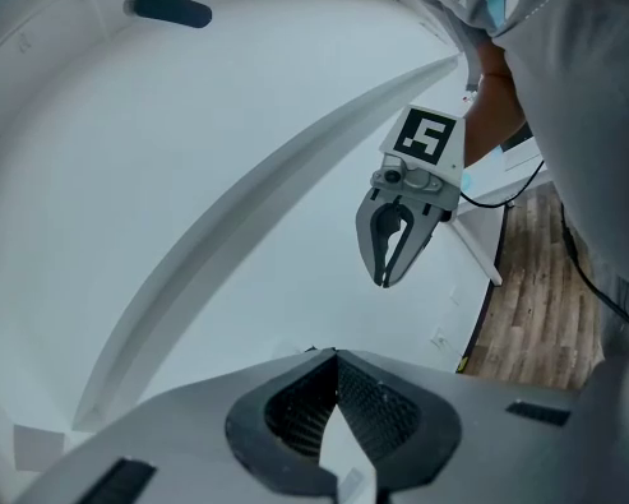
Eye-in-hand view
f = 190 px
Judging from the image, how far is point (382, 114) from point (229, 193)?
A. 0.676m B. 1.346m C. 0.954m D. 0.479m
C
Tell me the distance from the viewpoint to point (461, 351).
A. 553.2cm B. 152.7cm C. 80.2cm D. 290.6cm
C
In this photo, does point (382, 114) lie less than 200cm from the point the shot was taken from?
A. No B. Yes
B
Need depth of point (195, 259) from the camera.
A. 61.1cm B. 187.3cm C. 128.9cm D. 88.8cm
A
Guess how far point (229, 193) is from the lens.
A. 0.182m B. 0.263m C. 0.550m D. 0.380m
C
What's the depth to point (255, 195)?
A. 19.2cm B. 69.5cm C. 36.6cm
B
